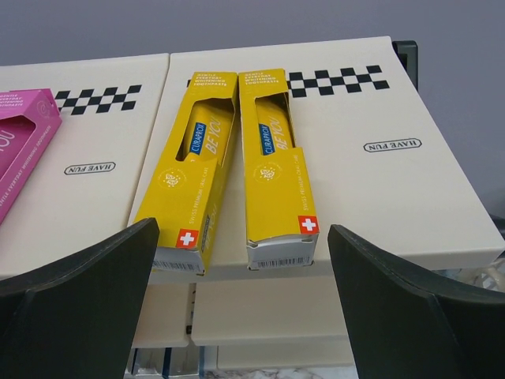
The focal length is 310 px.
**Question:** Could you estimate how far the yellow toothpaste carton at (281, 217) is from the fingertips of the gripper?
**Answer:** Distance is 2.1 cm.

